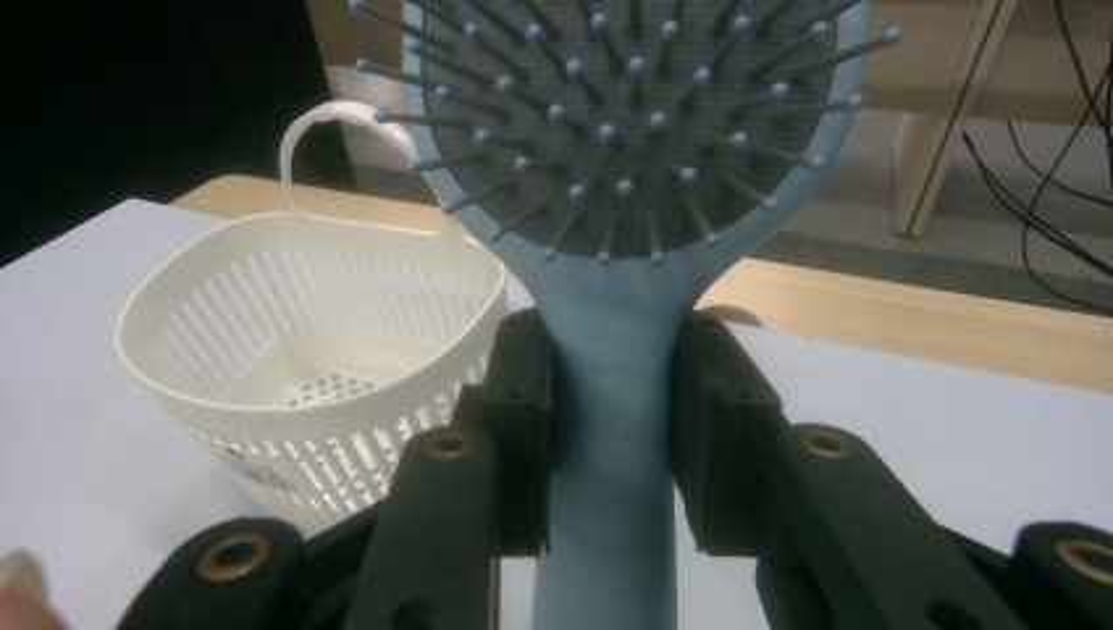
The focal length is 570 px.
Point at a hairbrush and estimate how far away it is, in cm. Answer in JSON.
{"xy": [628, 124], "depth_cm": 7.9}
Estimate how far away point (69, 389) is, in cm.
35.1
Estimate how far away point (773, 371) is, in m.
0.319
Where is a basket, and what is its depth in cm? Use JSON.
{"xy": [308, 332], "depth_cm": 32.4}
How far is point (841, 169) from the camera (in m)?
1.832
